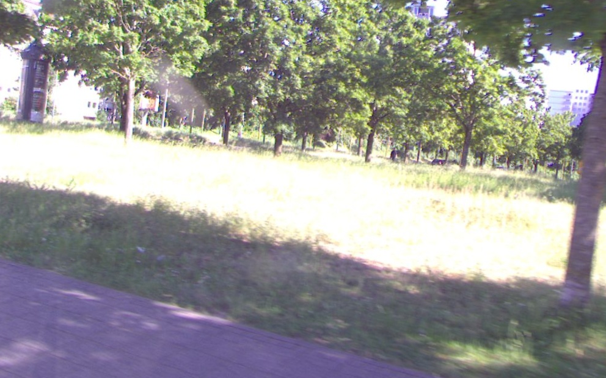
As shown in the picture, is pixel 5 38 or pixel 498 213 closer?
pixel 5 38

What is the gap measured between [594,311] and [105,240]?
483cm

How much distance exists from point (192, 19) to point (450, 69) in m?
12.2

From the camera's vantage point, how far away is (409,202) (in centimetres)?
1332

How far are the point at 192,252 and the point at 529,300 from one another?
3.62m

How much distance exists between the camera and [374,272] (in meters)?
6.73

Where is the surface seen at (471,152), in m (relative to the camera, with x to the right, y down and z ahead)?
(9.58, -2.01, 33.93)

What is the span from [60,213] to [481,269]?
5.21 meters

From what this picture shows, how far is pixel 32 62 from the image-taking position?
35.0m

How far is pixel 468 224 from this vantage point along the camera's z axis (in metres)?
12.2

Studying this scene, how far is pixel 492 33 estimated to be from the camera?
5401mm

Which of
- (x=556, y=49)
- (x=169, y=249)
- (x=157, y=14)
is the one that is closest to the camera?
(x=556, y=49)

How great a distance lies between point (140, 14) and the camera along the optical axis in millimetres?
24130

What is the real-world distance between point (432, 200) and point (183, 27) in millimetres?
15802

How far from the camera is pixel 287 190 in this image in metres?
15.4

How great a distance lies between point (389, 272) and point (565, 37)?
3.00 metres

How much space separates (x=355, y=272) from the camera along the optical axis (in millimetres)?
6504

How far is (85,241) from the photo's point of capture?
613 cm

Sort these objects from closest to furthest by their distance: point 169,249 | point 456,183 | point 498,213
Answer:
point 169,249, point 498,213, point 456,183

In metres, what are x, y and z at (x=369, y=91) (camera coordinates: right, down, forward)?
(3.78, -5.42, 34.24)

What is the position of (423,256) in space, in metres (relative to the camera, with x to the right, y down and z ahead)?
(1.63, 0.88, 8.15)

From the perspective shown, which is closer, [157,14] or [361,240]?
[361,240]

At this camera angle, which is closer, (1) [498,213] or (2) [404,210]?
(2) [404,210]
